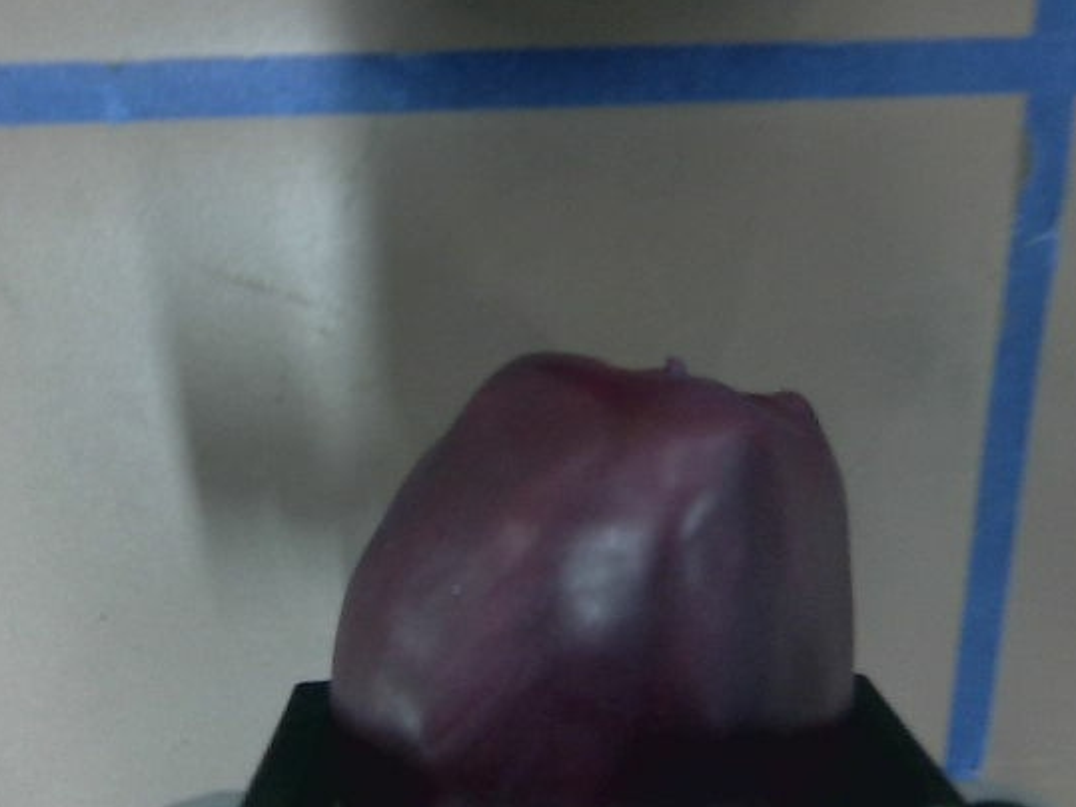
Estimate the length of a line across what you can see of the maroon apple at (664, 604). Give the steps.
Real span ≈ 7.9 cm
Opposite edges: (344, 604), (849, 604)
Span in pixels = 849 − 344 = 505 px
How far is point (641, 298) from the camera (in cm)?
17.2
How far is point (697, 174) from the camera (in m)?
0.17
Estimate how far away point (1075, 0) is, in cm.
16.5
